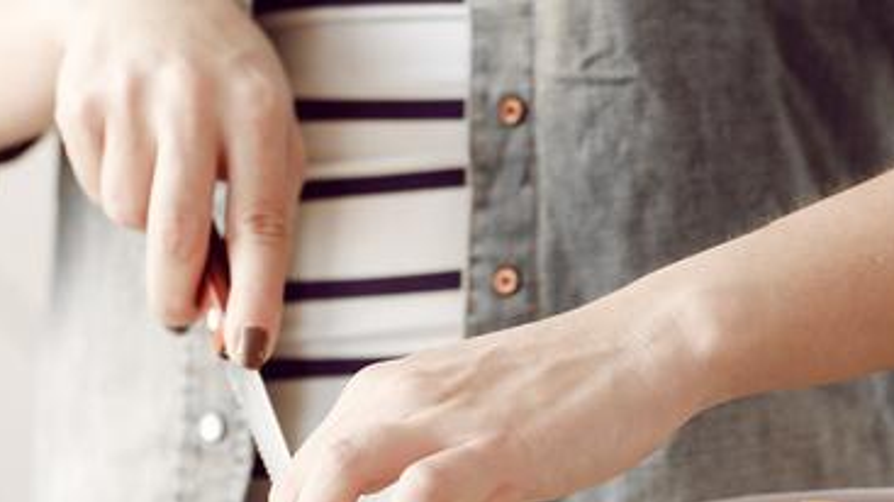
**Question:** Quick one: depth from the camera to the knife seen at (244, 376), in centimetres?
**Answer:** The knife seen at (244, 376) sits 128.5 cm from the camera.

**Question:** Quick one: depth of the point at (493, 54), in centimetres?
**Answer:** The point at (493, 54) sits 142.3 cm from the camera.

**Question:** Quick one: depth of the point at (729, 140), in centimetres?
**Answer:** The point at (729, 140) sits 144.0 cm from the camera.

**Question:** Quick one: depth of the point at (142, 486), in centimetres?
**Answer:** The point at (142, 486) sits 150.9 cm from the camera.

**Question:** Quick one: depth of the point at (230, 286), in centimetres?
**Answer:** The point at (230, 286) sits 128.3 cm from the camera.

